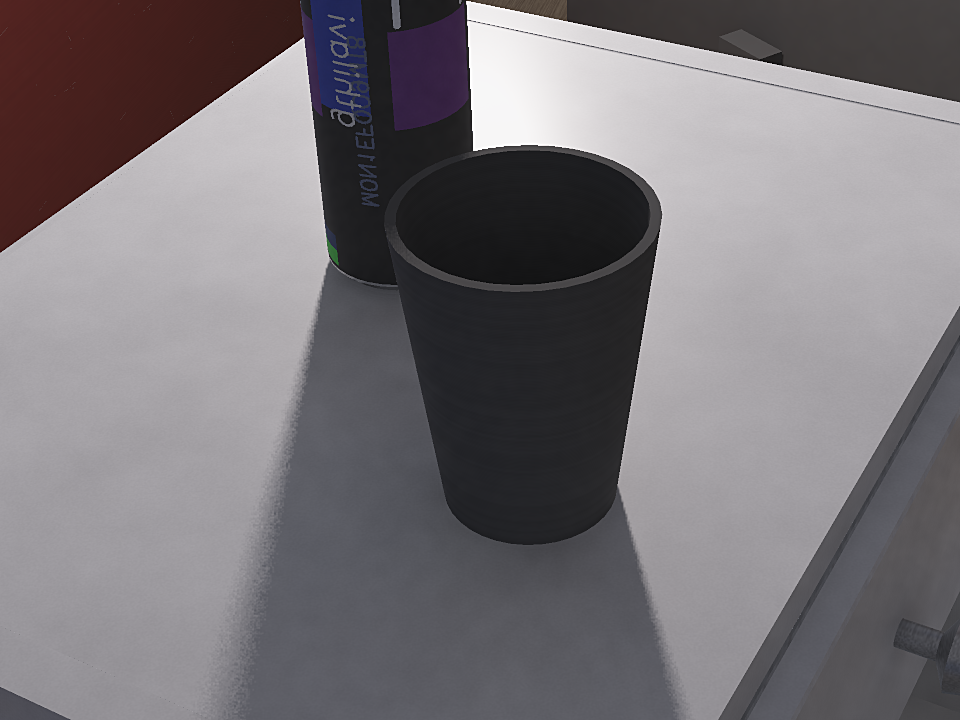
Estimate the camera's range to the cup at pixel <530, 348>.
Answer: 42.2 centimetres
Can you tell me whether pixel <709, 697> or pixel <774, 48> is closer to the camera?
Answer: pixel <709, 697>
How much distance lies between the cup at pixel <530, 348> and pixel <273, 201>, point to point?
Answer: 23.3 centimetres
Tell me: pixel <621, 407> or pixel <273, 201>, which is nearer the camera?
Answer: pixel <621, 407>
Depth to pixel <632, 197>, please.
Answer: 45.1 centimetres
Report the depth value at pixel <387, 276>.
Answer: 57.1 centimetres
